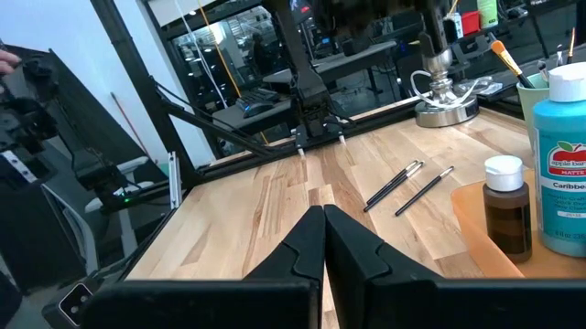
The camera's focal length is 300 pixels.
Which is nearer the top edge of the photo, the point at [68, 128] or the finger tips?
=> the point at [68, 128]
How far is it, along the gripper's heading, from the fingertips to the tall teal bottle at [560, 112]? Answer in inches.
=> approximately 4.8 inches
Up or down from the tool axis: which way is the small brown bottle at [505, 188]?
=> down
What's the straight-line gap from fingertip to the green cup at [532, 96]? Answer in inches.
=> approximately 15.3 inches
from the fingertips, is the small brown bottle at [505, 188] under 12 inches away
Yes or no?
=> yes
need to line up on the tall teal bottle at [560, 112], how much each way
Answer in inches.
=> 7.2 inches right; 0.6 inches up
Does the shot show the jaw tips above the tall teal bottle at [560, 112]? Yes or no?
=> no
